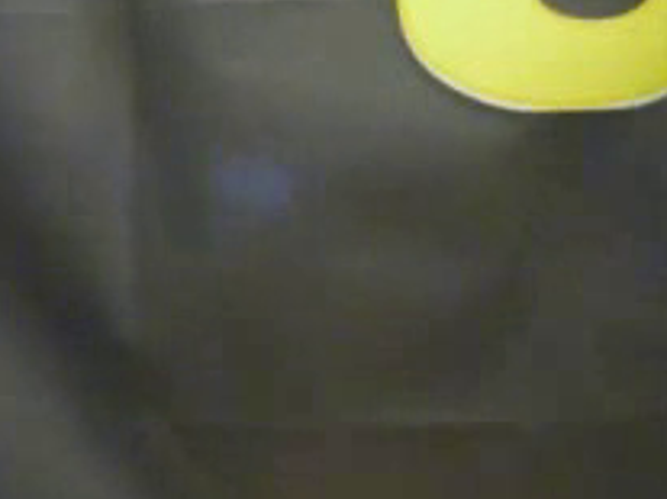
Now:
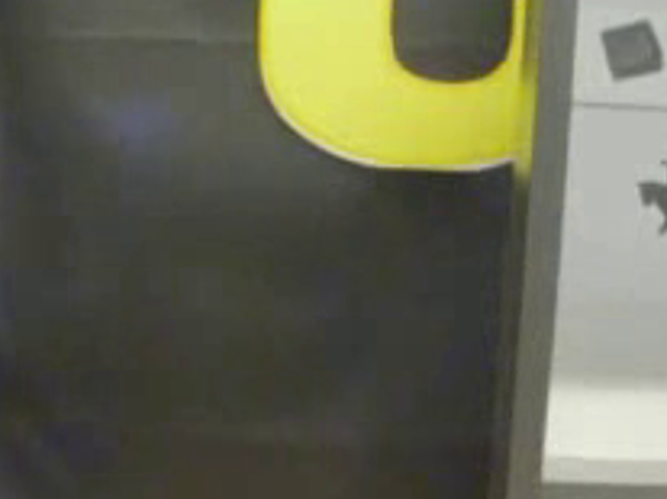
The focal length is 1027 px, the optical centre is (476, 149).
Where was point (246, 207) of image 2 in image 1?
[390, 167]
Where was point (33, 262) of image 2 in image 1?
[168, 240]
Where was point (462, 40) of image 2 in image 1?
out of view
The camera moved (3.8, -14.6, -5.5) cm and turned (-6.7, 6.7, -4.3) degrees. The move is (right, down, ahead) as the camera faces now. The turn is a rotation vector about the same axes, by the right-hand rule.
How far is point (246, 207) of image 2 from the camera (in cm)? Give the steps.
Same point in image 1: (390, 167)
Lens distortion: too large to triangulate
Depth: about 85.6 cm
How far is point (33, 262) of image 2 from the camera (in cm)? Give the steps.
Same point in image 1: (168, 240)
Lens distortion: too large to triangulate
Depth: about 85.2 cm
